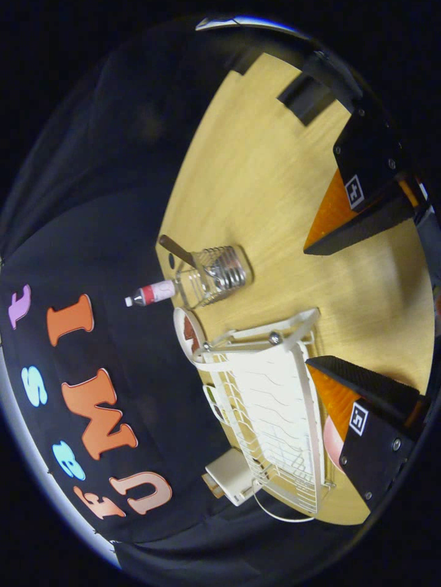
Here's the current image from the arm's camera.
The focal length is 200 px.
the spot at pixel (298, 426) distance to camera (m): 0.27
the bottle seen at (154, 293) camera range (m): 0.57
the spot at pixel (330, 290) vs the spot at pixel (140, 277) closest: spot at pixel (330, 290)
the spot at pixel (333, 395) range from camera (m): 0.09
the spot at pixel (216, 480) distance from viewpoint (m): 0.43
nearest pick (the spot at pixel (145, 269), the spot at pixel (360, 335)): spot at pixel (360, 335)
